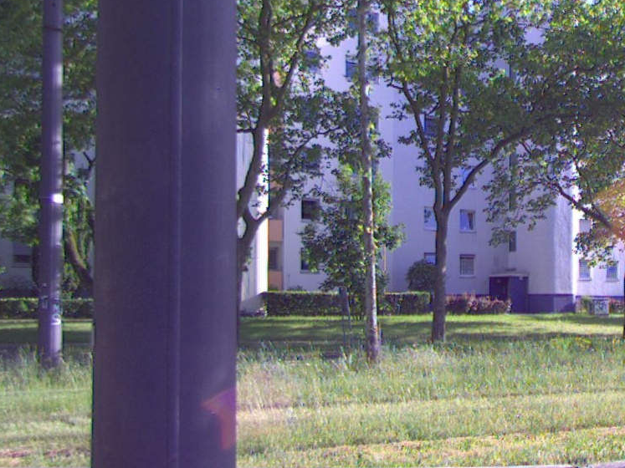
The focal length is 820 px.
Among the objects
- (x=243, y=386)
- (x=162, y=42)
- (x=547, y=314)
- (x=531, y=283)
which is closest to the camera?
(x=162, y=42)

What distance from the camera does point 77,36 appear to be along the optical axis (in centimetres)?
198

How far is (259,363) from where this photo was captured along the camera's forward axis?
14.4 m

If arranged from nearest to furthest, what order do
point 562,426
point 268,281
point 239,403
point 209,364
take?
point 562,426 → point 239,403 → point 209,364 → point 268,281

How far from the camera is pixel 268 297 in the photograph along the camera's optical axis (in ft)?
137

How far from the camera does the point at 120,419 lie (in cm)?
929

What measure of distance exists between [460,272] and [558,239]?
657cm

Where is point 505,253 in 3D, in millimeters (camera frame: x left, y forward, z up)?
(-12726, 53242, -1226)

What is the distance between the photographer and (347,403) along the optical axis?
10.3 meters

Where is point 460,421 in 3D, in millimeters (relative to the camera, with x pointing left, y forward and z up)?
(-1554, 8552, -1917)

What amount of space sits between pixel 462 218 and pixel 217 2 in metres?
53.3

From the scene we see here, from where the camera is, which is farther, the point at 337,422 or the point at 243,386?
the point at 243,386

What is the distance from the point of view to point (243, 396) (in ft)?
35.9

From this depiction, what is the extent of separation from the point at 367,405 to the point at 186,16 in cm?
755

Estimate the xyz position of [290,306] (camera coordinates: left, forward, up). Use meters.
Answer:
(0.96, 42.13, -3.49)

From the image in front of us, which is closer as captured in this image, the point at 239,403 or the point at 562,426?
the point at 562,426

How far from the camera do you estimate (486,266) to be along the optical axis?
173 ft

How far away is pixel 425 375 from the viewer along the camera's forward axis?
1222cm

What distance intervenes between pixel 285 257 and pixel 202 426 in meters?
39.2

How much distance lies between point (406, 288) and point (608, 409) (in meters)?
35.4

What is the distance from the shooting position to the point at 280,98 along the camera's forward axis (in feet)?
77.8

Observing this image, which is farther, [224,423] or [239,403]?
[239,403]

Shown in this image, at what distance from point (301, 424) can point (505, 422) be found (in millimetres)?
2122
